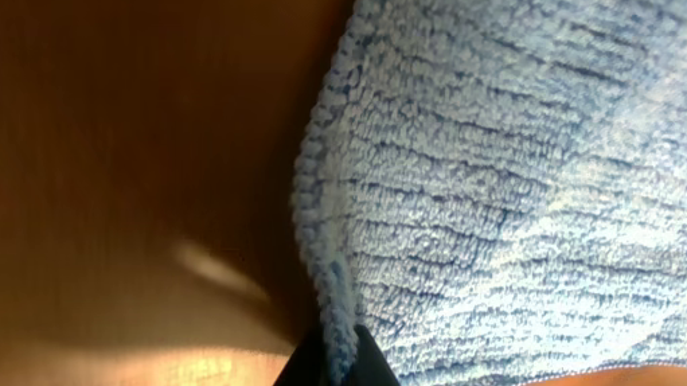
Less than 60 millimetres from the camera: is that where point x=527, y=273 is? no
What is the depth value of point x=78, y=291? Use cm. 6.9 centimetres
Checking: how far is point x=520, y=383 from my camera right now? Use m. 0.141 metres
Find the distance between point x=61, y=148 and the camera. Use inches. 2.4 inches
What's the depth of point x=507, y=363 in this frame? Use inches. 5.2 inches
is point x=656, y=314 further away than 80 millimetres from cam yes
